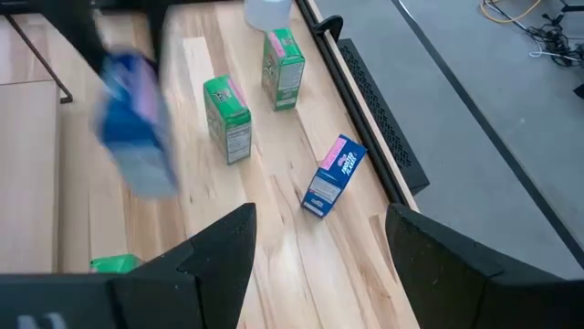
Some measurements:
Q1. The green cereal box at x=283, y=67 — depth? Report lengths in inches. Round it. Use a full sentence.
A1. The estimated depth of the green cereal box at x=283, y=67 from the camera is 18 inches.

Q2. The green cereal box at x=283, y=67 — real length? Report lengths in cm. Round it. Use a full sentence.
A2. Measured end to end, the green cereal box at x=283, y=67 is approximately 14 centimeters.

